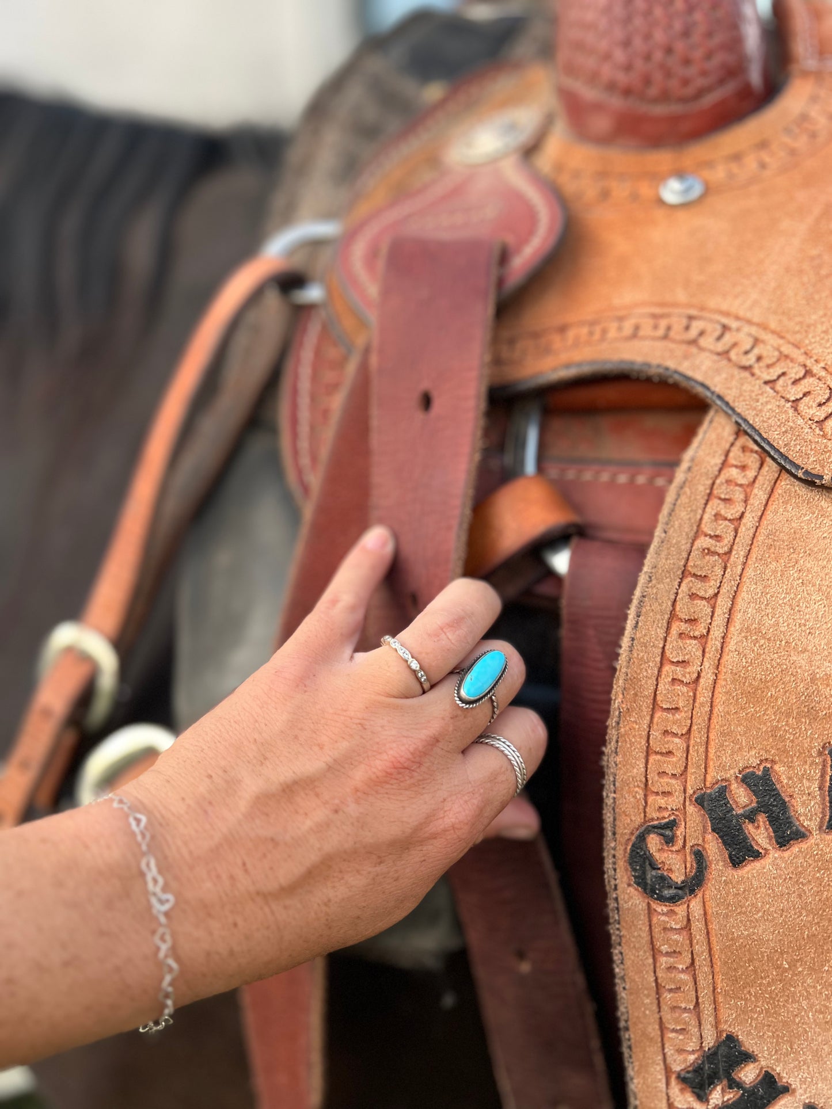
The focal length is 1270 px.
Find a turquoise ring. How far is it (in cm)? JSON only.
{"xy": [482, 681], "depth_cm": 36.2}
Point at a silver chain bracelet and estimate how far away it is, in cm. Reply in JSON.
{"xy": [159, 913], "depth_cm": 31.9}
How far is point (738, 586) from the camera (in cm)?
36.9
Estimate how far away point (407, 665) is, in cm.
35.6
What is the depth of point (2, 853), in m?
0.31
